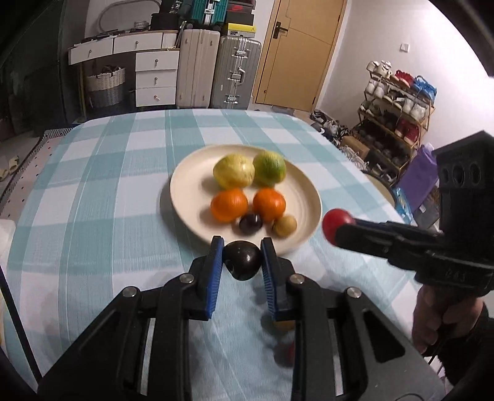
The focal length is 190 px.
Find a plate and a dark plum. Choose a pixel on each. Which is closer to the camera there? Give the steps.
Plate: pixel (185, 188), depth ≈ 27.5 cm
Dark plum: pixel (242, 260), depth ≈ 11.4 cm
Comparison: 11.4 < 27.5
Closer: dark plum
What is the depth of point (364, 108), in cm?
158.7
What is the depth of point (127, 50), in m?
1.071
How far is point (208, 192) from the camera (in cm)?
29.0
